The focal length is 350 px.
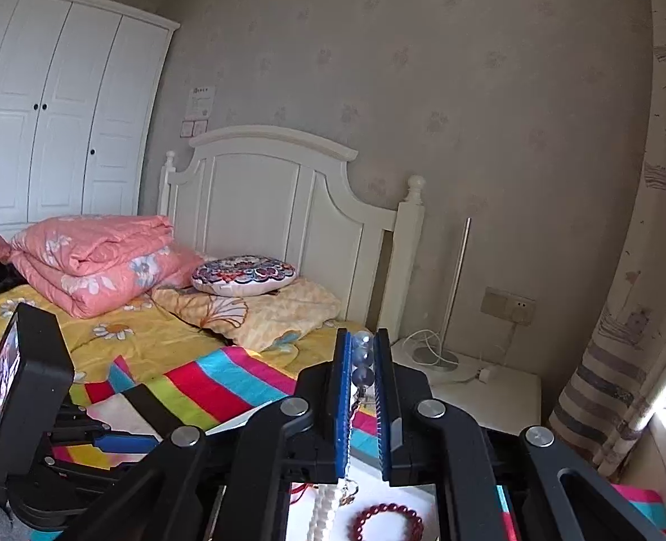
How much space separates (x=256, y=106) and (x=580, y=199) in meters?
1.426

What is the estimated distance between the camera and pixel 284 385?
57.1 centimetres

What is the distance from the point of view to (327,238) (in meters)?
1.307

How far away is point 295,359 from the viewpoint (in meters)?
1.005

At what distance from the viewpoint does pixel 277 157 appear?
4.571 ft

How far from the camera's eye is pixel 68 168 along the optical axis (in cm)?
166.6

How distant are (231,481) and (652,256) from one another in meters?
0.879

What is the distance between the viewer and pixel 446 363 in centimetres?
102.3

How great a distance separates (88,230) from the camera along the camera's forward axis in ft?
3.423

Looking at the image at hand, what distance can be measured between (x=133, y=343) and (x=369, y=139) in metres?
1.056

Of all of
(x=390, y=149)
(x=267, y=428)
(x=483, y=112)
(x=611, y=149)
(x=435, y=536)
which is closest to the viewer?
(x=267, y=428)

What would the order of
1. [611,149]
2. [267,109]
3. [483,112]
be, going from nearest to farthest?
[611,149] < [483,112] < [267,109]

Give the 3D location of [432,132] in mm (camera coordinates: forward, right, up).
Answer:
(1094, 337, 477)

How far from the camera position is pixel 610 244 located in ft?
2.699

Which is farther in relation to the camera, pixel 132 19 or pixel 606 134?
pixel 132 19

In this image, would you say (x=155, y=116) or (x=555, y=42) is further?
(x=155, y=116)

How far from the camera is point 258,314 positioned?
1.035 metres

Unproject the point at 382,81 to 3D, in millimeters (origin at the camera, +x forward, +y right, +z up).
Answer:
(1163, 177, 714)

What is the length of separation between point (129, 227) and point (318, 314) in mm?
794

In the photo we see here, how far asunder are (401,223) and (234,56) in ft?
4.392

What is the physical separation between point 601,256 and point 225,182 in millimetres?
1587

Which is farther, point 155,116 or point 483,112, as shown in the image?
point 155,116

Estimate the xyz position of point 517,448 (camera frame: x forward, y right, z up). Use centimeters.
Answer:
(6.3, 4.1, -4.1)
